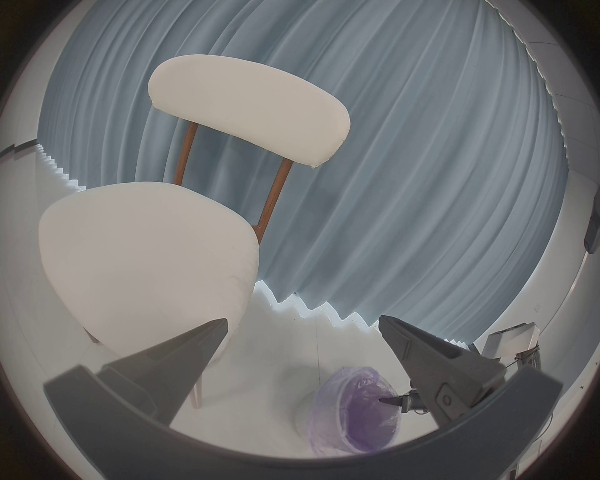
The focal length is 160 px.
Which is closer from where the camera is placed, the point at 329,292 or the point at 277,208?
the point at 277,208

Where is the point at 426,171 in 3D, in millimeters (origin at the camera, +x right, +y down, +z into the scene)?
(523, -281, 531)

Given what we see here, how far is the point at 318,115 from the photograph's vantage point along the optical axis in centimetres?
25.3

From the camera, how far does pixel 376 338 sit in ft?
2.81

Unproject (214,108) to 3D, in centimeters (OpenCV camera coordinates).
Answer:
(-18.2, -28.0, 26.1)

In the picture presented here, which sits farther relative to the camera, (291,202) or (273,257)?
(273,257)

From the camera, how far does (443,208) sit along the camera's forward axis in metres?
0.52

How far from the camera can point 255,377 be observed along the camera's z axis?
43.6 cm

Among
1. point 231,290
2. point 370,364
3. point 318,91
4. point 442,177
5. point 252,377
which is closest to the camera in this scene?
point 231,290

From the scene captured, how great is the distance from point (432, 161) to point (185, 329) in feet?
2.87

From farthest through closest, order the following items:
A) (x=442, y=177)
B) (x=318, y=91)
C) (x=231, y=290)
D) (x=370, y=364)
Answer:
(x=370, y=364)
(x=442, y=177)
(x=318, y=91)
(x=231, y=290)

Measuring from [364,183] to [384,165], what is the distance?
10.1 centimetres

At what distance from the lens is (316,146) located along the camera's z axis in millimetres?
278

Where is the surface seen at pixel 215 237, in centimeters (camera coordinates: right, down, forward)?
(-15.1, -0.5, 27.0)

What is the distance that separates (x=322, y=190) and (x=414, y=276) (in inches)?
25.53

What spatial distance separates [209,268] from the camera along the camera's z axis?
20.8cm

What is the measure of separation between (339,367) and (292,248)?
0.58m

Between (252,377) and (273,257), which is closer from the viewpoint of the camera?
(252,377)

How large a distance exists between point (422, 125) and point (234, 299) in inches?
29.56

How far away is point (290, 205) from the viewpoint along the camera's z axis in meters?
0.60

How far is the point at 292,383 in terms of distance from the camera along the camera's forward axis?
46.8cm

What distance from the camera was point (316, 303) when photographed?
0.77m

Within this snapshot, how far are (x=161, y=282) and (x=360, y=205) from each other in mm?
632
